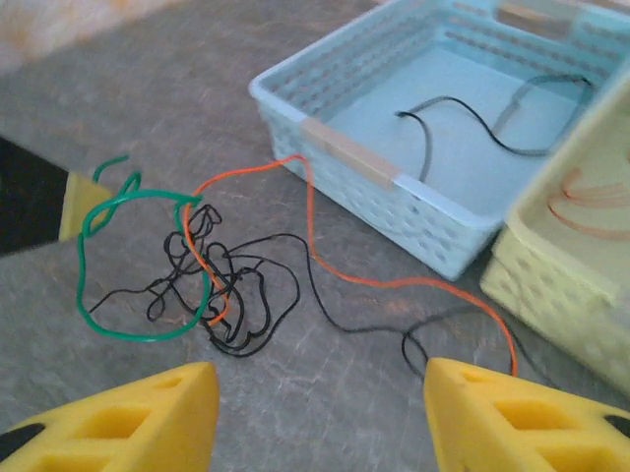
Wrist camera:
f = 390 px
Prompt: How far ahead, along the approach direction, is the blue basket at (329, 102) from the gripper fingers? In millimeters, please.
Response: 320 millimeters

